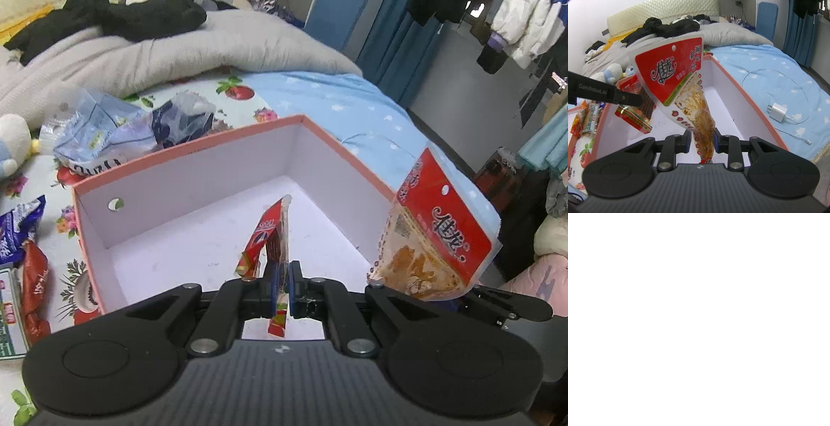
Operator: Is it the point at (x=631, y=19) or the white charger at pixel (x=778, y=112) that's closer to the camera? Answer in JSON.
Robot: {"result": "white charger at pixel (x=778, y=112)"}
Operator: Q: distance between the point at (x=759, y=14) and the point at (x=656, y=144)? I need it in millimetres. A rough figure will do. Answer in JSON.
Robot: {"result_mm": 1880}
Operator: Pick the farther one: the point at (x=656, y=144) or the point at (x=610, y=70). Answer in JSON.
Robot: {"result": "point at (x=610, y=70)"}
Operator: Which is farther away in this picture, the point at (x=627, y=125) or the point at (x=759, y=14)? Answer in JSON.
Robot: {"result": "point at (x=759, y=14)"}
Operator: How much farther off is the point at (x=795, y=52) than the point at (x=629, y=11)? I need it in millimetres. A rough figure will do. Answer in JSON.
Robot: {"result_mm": 262}
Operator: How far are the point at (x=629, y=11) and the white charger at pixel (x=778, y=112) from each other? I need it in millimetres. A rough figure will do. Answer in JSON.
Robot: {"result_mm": 2150}
